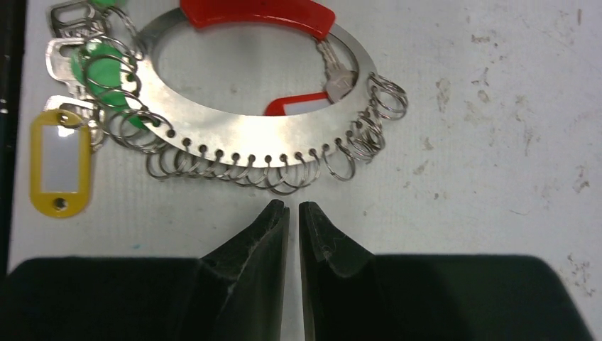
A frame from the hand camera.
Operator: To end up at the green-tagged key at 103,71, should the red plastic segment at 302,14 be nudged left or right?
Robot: left
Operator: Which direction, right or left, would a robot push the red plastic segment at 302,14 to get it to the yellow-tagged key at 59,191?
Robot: left
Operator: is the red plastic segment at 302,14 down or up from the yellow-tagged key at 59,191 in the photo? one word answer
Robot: up
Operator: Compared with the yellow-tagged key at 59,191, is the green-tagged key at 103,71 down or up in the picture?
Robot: up
